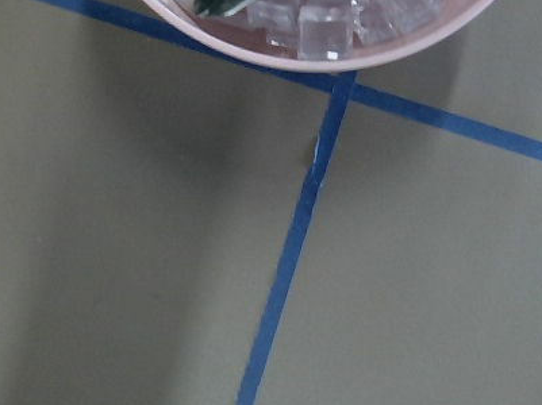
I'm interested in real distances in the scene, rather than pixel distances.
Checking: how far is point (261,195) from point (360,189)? About 54 millimeters.
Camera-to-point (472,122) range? About 339 millimeters.
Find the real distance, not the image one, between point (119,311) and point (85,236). About 44 millimeters.
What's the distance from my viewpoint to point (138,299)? About 343 millimeters.
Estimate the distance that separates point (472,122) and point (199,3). About 161 millimeters.
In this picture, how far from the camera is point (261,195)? About 341 millimeters.
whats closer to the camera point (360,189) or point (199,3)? Point (199,3).
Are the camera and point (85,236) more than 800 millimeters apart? Nope.
